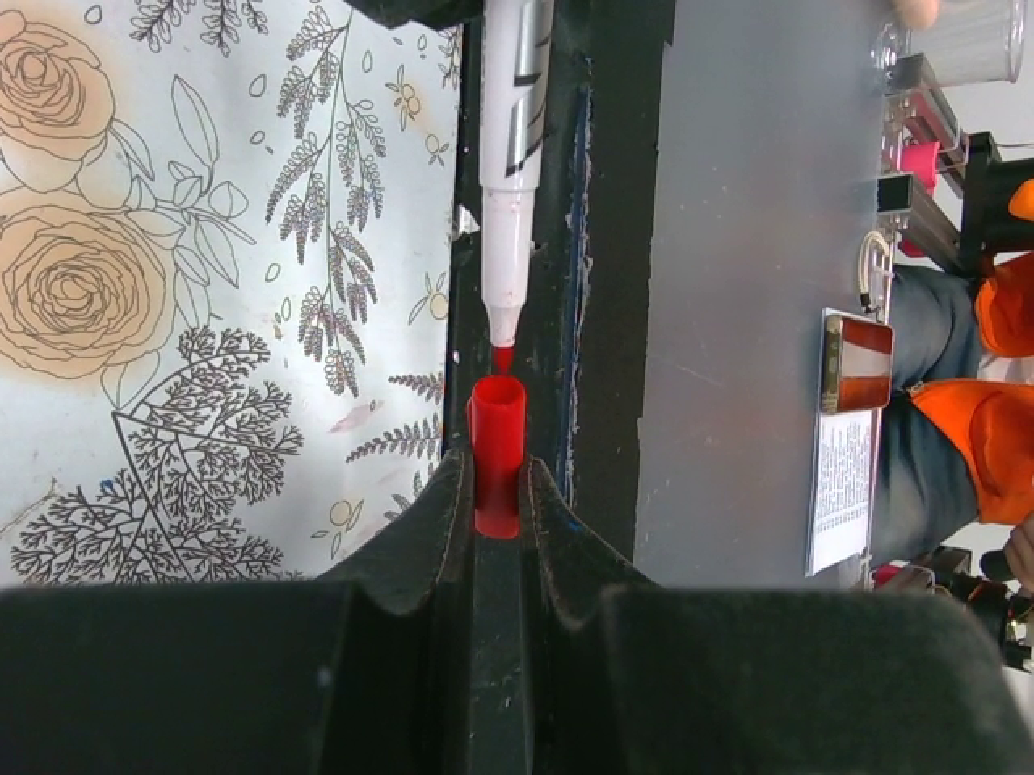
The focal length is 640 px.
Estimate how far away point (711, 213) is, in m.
0.34
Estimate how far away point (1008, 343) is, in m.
0.81
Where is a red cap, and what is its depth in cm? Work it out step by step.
Location: (496, 423)
Edge pixels: (475, 457), (524, 457)
Span in the image = 524 − 475 = 49 px
Actual span ≈ 1.0 cm
Depth = focal length × actual span / span in the image = 640 × 1.0 / 49 = 13.1 cm
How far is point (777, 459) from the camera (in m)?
0.43
